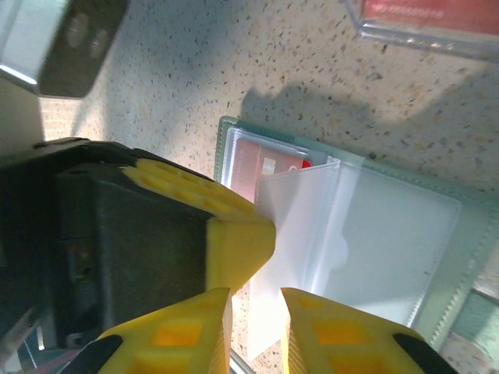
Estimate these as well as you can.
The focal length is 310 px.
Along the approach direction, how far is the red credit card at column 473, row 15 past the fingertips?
That'd be 0.058 m.
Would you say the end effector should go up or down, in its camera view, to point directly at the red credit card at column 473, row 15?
Up, toward the red credit card at column 473, row 15.
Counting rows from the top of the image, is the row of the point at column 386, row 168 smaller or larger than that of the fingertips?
The row number is smaller for the point at column 386, row 168.
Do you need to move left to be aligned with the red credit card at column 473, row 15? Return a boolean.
False
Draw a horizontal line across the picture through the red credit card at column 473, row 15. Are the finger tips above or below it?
In the picture, the finger tips are below the red credit card at column 473, row 15.
